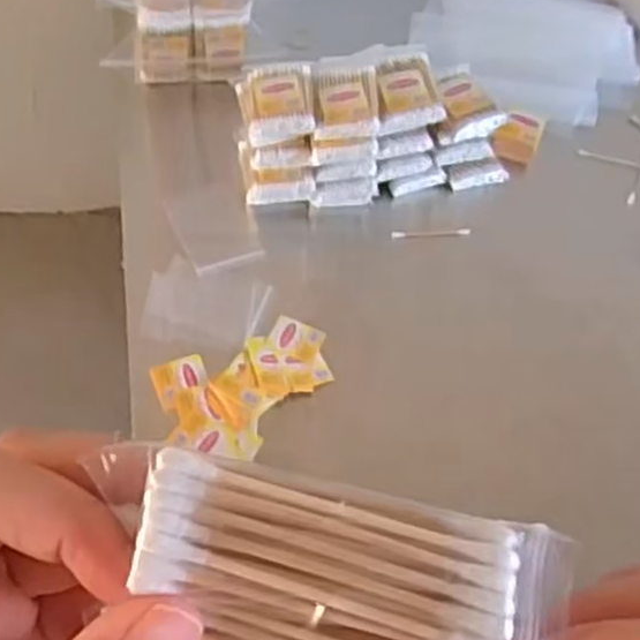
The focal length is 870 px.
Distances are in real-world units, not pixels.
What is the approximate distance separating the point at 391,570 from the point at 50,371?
1101 millimetres

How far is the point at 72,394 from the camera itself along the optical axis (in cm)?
118.5

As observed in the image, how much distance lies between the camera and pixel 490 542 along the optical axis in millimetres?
172

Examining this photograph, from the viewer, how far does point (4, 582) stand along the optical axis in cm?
20.3

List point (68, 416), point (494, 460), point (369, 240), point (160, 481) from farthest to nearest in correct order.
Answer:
point (68, 416), point (369, 240), point (494, 460), point (160, 481)

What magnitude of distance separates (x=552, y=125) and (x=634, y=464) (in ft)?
1.155

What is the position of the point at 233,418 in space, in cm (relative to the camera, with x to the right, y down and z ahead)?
(-7.0, 7.8, 69.3)

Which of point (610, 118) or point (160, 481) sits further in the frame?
point (610, 118)

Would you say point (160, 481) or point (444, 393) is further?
point (444, 393)

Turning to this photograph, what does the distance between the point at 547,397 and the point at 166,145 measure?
1.540 feet

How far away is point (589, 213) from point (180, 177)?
1.386 feet

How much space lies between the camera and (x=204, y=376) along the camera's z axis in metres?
0.710

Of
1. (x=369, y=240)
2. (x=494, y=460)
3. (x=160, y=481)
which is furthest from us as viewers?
(x=369, y=240)

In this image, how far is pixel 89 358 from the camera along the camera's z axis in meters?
1.201

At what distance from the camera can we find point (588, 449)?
709 millimetres

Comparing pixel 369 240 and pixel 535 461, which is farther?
pixel 369 240

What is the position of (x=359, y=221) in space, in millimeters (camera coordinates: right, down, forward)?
(36, -93, 837)

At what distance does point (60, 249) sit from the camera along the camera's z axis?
126.5cm

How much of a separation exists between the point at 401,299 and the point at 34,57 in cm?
62.0

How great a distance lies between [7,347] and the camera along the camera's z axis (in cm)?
120.2

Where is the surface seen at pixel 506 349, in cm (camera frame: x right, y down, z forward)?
(15.4, 2.5, 75.1)

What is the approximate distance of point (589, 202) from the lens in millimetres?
846

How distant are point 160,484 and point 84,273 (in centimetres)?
112.5
